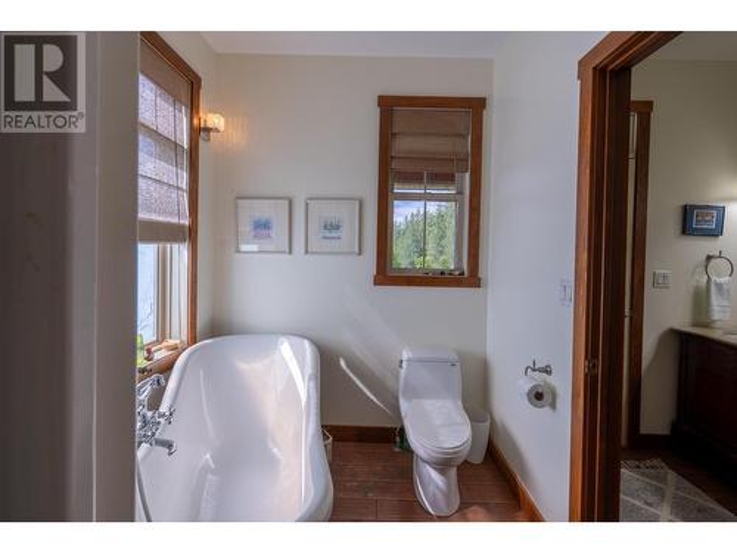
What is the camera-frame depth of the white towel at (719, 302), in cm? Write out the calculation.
Edges: (719, 277), (719, 322)
Physical size across the view ≈ 29.4 cm
Apparent size = 322 - 277 = 45 px
Focal length ≈ 390 px
Depth = focal length · physical size / apparent size = 390 · 29.4 / 45 = 254.8 cm
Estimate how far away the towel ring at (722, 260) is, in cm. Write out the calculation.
Edges: (703, 266), (734, 266)
Physical size across the view ≈ 20.4 cm
Apparent size = 734 - 703 = 31 px
Depth = focal length · physical size / apparent size = 390 · 20.4 / 31 = 256.6 cm
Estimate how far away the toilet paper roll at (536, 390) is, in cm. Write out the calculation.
Edges: (520, 391), (552, 391)
Physical size across the view ≈ 14.7 cm
Apparent size = 552 - 520 = 32 px
Depth = focal length · physical size / apparent size = 390 · 14.7 / 32 = 179.2 cm
